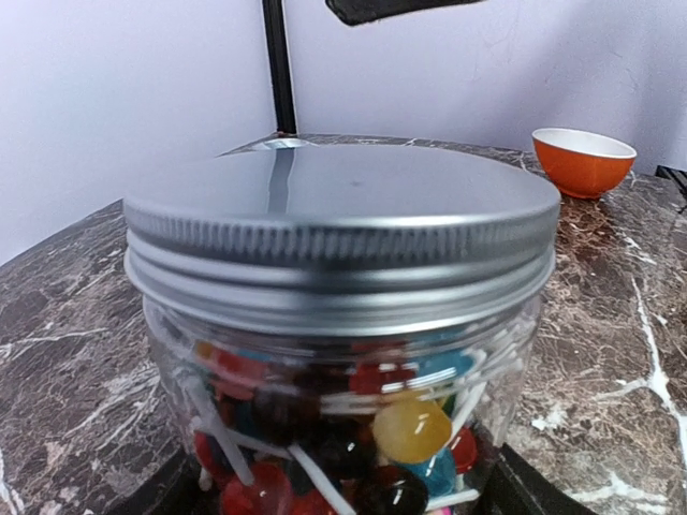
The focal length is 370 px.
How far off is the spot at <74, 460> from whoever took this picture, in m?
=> ~0.125m
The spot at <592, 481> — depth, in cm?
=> ~10.0cm
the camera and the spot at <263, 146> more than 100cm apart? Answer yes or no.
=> no
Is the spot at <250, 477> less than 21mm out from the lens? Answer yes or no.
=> no
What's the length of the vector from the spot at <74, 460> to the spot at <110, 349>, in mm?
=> ~81mm
